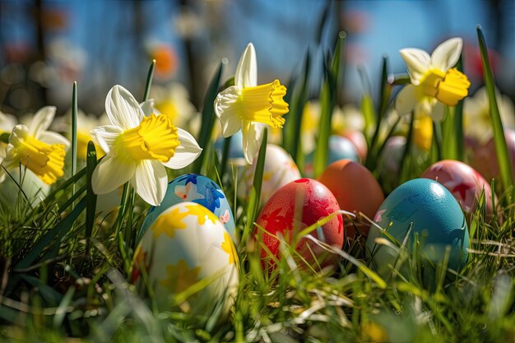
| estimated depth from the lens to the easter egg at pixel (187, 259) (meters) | 0.321 |
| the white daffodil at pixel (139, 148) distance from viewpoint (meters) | 0.336 |
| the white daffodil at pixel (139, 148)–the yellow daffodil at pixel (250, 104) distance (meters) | 0.066 |
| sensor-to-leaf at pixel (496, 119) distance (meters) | 0.434 |
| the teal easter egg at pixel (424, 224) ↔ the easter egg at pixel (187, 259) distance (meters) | 0.115 |
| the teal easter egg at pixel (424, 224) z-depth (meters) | 0.358 |
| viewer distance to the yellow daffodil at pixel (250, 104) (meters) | 0.375 |
